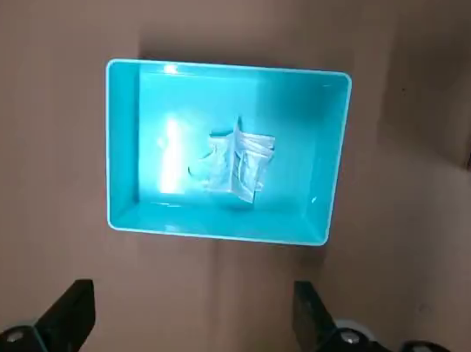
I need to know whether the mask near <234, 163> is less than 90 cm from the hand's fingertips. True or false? true
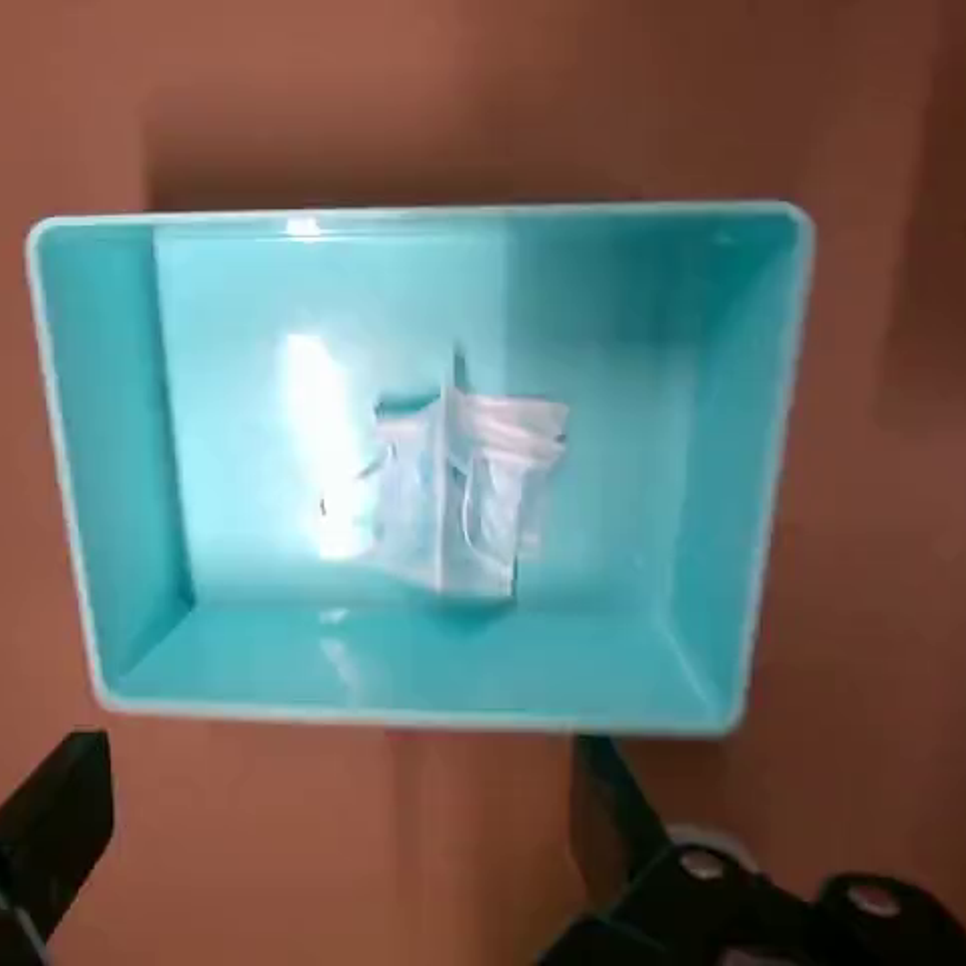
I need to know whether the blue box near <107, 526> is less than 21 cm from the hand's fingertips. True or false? false
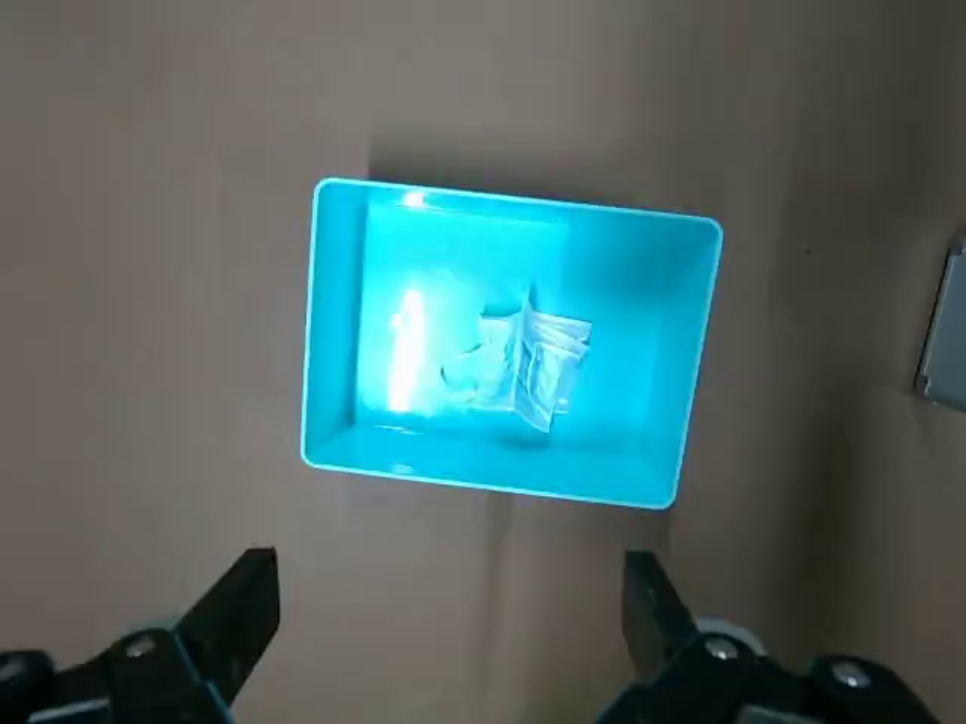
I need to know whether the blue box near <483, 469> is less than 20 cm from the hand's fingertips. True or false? false
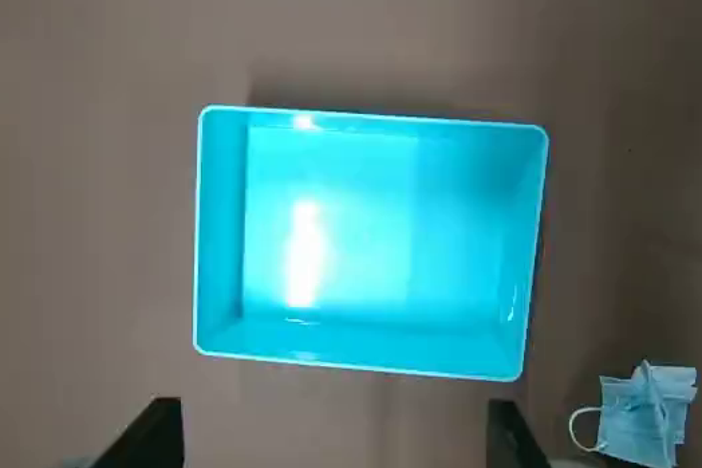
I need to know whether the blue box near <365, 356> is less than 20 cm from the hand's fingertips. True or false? false
